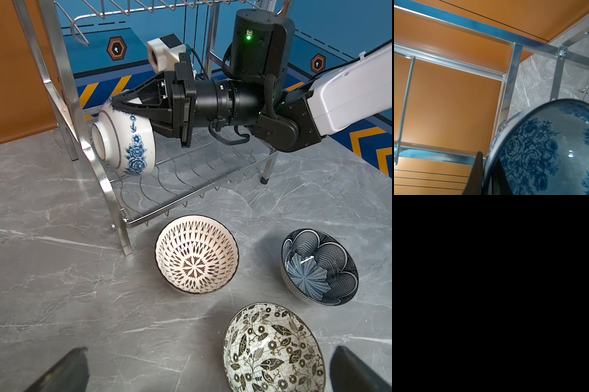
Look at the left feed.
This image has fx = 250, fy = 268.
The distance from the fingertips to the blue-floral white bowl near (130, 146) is 29 centimetres.
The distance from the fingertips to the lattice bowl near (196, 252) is 29 centimetres.
